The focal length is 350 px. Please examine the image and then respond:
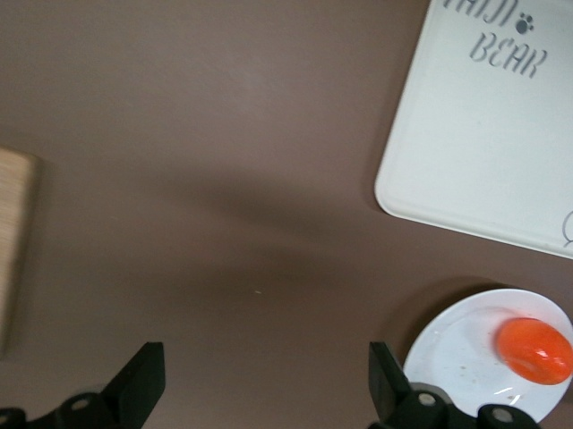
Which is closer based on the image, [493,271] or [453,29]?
[453,29]

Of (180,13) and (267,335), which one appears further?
(267,335)

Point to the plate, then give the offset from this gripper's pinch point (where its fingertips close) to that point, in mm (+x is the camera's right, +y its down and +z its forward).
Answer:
(457,357), offset (227, 119, 282)

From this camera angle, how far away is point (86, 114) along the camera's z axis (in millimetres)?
340

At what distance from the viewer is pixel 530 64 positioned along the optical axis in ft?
1.234

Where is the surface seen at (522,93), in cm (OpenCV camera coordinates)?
(25.9, -13.9, 38.3)

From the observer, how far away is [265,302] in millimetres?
409

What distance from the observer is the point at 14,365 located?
15.52 inches

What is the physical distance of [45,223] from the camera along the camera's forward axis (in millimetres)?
361

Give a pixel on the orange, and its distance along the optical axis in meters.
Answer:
[535, 350], 0.403 meters

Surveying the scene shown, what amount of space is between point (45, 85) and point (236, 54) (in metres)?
0.186

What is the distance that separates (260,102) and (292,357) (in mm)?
304

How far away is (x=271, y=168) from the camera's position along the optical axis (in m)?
0.373

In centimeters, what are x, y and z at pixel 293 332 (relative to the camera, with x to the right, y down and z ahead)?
(0.5, 14.0, 42.3)

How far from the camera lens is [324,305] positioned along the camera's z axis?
41.9cm

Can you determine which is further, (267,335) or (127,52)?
(267,335)

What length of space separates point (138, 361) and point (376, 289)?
335 mm

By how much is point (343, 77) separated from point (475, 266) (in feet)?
0.920

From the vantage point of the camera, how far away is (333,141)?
37.4 centimetres
